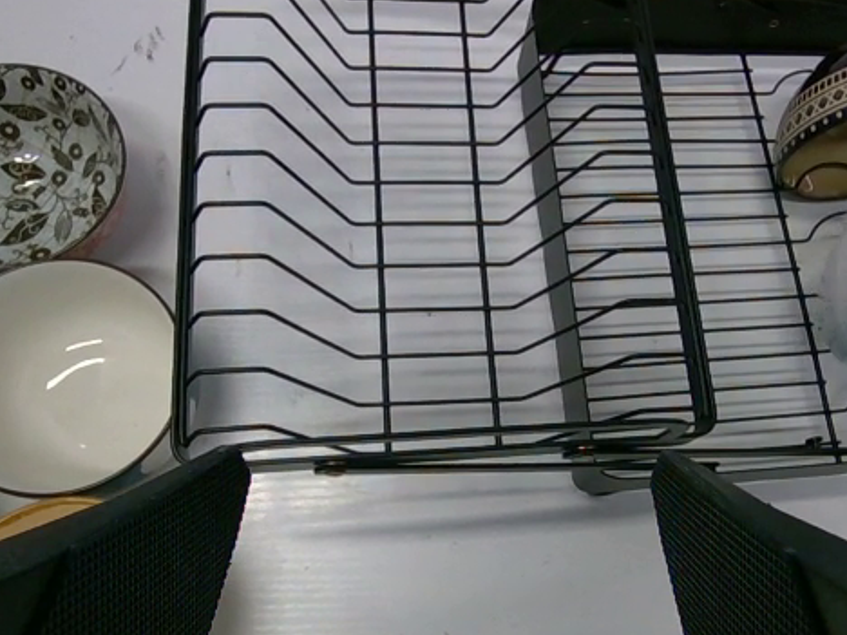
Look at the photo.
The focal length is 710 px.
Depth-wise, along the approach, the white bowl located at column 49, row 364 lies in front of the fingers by 154 millimetres.
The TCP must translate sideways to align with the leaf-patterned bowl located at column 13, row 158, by 256 millimetres left.
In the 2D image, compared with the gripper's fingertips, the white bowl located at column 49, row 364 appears higher.
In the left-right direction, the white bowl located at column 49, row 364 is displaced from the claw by 217 millimetres left.
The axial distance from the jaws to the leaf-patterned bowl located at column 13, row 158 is 261 millimetres.
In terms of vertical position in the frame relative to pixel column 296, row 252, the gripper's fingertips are further down.
